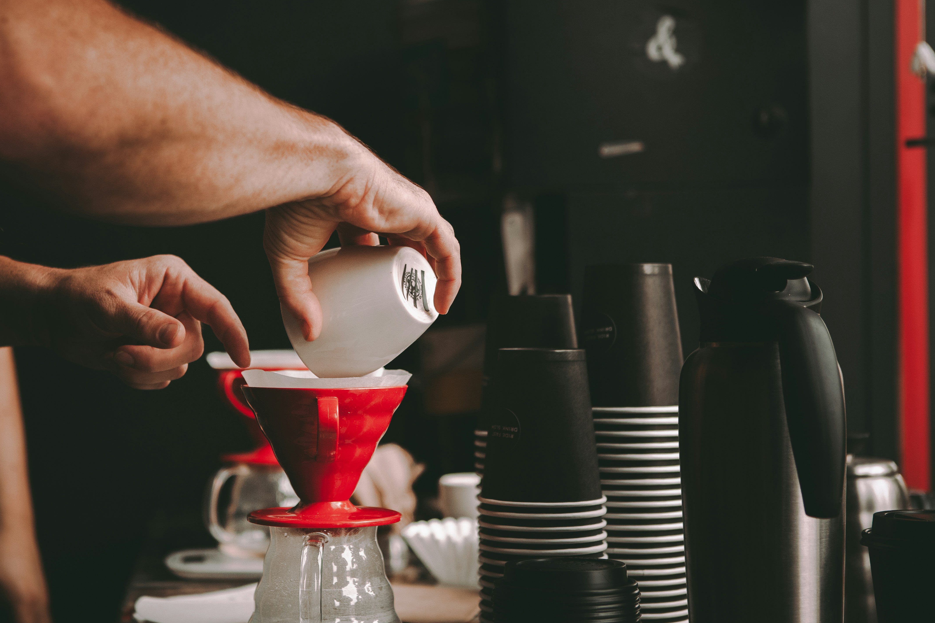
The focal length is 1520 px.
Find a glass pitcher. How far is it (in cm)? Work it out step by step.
Pixel: (323, 597)
Endpoints: (255, 592), (392, 602)
Size in pixels = √((392 - 255)² + (602 - 592)²) = 137 px
True size ≈ 9.4 cm
Depth = focal length × true size / size in pixels = 1520 × 9.4 / 137 = 104.3 cm
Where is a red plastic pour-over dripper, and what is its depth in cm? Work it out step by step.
Pixel: (324, 450)
Endpoints: (323, 527), (324, 389)
Size in pixels = √((324 - 323)² + (527 - 389)²) = 138 px
True size ≈ 9.4 cm
Depth = focal length × true size / size in pixels = 1520 × 9.4 / 138 = 103.5 cm
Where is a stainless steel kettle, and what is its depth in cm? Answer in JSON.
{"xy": [764, 494], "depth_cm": 92.0}
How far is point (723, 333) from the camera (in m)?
0.942
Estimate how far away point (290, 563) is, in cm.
105.1
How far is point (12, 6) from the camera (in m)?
0.803
